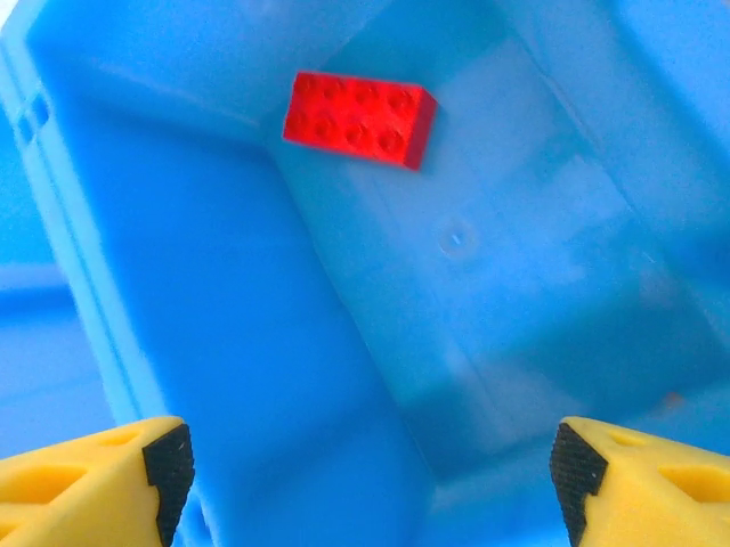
red brick position in the image: (359, 117)
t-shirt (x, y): Can't see any t-shirt.
